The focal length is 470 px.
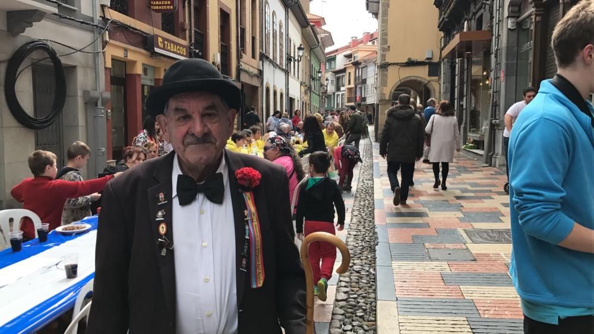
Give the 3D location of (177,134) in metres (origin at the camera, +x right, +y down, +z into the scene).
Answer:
(-0.45, -0.12, 1.78)

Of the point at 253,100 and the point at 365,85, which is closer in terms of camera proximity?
the point at 253,100

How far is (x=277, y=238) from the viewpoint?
6.11 ft

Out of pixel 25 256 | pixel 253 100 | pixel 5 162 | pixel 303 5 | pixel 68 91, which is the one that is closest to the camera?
pixel 25 256

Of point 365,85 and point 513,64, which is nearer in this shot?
point 513,64

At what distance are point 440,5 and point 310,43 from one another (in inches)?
712

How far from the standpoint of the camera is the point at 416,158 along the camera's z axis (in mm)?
7762

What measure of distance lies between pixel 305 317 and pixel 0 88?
23.8ft

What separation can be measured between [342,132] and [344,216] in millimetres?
7948

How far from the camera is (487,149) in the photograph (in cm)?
1274

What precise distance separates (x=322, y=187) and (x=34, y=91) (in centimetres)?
626

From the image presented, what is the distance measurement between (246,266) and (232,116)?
0.61m

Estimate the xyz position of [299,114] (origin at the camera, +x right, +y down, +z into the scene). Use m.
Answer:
(0.10, -2.61, 23.56)

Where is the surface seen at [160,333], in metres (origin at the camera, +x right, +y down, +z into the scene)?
(-0.47, 0.58, 1.63)

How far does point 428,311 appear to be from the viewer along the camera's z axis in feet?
11.9

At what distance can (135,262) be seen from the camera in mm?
1638

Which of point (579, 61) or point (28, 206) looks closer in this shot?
point (579, 61)

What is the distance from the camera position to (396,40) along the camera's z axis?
26.5 m

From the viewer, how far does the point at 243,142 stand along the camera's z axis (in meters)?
9.20

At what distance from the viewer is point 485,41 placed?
13.4 m

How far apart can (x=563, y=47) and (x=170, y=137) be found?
1.51 metres

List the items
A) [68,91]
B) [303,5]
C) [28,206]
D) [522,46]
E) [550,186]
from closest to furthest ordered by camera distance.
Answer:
[550,186] → [28,206] → [68,91] → [522,46] → [303,5]

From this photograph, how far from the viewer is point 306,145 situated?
404 inches
